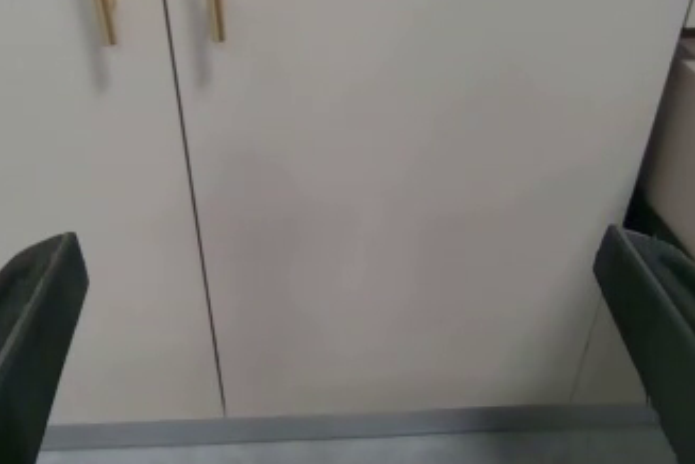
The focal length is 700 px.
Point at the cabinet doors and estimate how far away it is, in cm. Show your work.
Location: (424, 145)
Edge pixels: (190, 153), (640, 153)
Size in the image = 640 - 190 = 450 px
Physical size ≈ 40.6 cm
Depth = focal length · physical size / size in the image = 700 · 40.6 / 450 = 63.2 cm
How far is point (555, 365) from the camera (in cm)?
78.9
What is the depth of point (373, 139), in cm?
61.0
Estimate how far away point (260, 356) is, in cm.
76.9
